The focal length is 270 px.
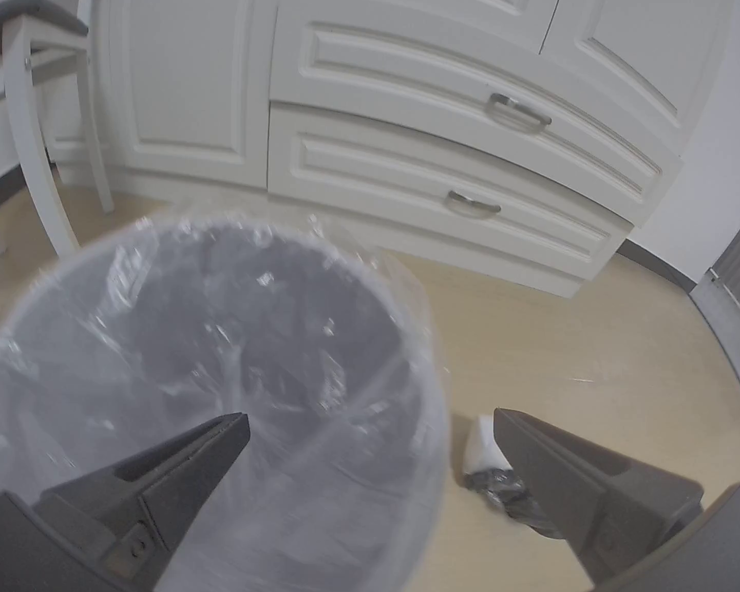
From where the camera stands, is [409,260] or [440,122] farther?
[409,260]

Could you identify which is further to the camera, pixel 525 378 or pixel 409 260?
pixel 409 260

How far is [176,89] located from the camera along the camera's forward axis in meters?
0.34

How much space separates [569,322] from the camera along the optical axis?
1.847 ft

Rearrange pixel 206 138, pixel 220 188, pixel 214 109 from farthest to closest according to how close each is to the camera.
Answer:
pixel 220 188 > pixel 206 138 > pixel 214 109

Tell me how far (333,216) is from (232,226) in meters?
0.40

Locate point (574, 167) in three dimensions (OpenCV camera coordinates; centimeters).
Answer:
(36.4, -22.3, 36.9)

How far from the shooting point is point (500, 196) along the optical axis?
1.480 feet

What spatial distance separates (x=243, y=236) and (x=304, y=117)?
0.35 m

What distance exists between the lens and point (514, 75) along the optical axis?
0.29 meters

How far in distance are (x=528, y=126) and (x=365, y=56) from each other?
10.84 inches

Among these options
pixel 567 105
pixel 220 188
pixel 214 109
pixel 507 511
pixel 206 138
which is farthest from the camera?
pixel 220 188

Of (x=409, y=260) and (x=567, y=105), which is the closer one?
(x=567, y=105)

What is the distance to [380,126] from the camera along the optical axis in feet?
1.27

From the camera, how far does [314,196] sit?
1.621ft

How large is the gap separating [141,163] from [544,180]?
0.85 meters

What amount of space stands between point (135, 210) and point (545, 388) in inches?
37.69

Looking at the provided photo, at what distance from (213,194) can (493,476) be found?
70.1cm

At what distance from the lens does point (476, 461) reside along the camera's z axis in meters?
0.27

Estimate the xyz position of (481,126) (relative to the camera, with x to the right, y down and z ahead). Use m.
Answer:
(0.178, -0.265, 0.355)

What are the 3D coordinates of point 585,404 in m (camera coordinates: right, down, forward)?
(0.413, 0.212, 0.409)

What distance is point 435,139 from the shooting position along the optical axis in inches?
15.36

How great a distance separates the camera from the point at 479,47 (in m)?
0.27
